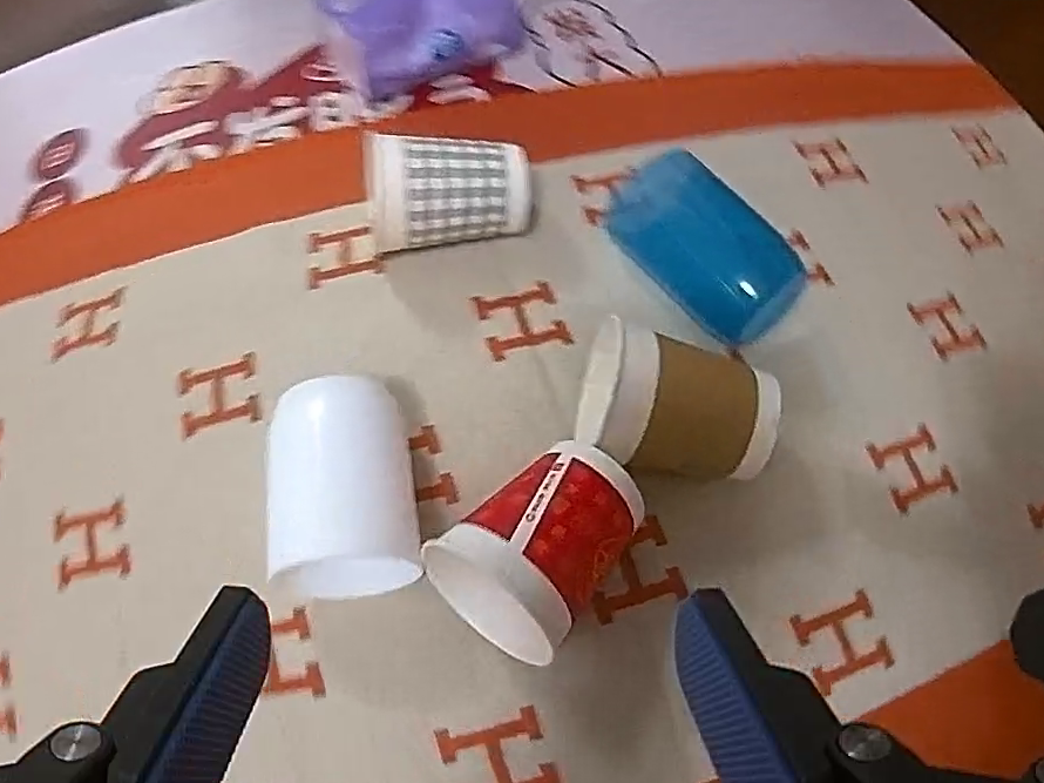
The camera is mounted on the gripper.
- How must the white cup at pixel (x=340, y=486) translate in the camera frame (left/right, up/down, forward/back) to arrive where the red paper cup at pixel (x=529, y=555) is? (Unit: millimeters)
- right 79 mm, down 23 mm and back 29 mm
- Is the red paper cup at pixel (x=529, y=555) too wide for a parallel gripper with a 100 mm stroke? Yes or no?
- no
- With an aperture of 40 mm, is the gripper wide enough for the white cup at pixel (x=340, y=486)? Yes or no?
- no
